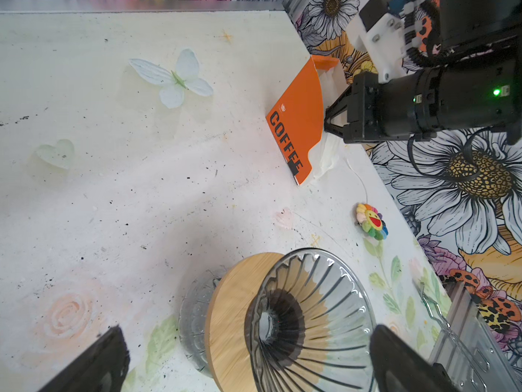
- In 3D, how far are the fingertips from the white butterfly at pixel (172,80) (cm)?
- about 36.8 centimeters
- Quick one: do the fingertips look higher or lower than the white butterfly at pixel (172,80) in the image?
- lower
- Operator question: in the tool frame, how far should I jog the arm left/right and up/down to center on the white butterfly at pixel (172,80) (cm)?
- 10.9 centimeters left, 6.9 centimeters up
